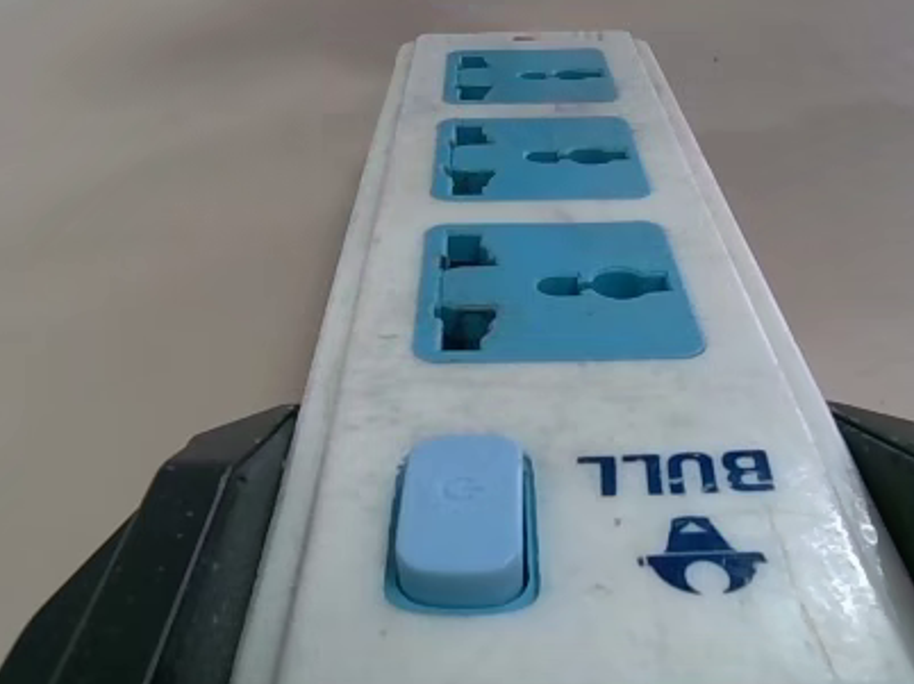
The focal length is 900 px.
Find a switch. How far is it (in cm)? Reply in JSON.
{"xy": [460, 548], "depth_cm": 7.1}
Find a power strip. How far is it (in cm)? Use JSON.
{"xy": [587, 628], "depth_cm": 6.9}
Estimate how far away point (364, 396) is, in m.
0.09
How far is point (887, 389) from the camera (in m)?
0.15
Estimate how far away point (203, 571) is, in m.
0.07
